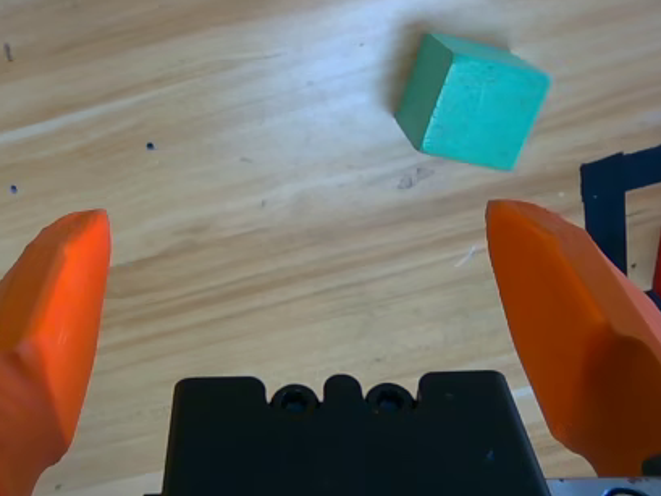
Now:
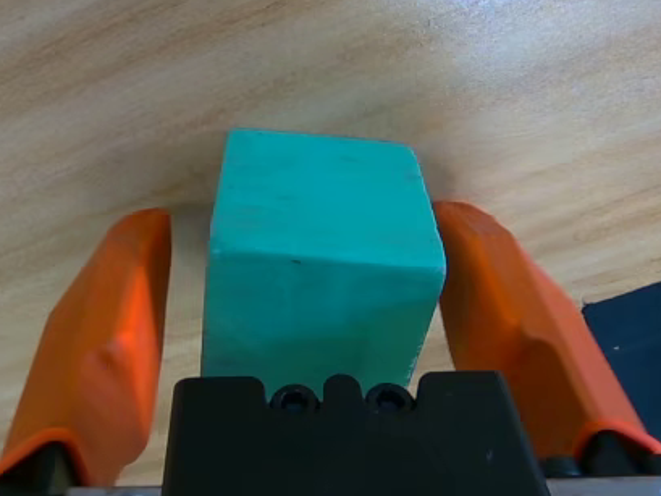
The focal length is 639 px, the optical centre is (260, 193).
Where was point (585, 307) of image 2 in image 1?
[582, 168]
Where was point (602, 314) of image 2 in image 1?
[589, 171]
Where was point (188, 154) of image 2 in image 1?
[398, 45]
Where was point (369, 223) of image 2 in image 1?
[513, 61]
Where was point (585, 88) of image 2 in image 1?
[594, 31]
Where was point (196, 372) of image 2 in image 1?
[356, 197]
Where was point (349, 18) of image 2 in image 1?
out of view
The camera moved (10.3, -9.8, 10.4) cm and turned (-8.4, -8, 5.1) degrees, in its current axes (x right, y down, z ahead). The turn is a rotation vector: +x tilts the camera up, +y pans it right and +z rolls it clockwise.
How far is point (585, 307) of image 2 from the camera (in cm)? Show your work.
Same point in image 1: (582, 168)
Lens distortion: small
Corrected for the turn = (582, 168) rotated by (8.4, 8, -5.1) degrees = (703, 30)
Disparity in y = 30 - 307 = -277 px
Pixels from centre = 30 - 193 = -163 px
Depth = (focal length * move down - pixels from centre * move ahead) / disparity = (639 * (-9.8) - (-163) * 10.4) / (-277) = (-6262.2 - (-1695.2)) / (-277) = -4567 / (-277) = 16.5 cm
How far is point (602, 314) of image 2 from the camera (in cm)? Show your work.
Same point in image 1: (589, 171)
Lens distortion: small
Corrected for the turn = (589, 171) rotated by (8.4, 8, -5.1) degrees = (712, 33)
Disparity in y = 33 - 314 = -281 px
Pixels from centre = 33 - 193 = -160 px
Depth = (focal length * move down - pixels from centre * move ahead) / disparity = (639 * (-9.8) - (-160) * 10.4) / (-281) = (-6262.2 - (-1664)) / (-281) = -4598.2 / (-281) = 16.4 cm
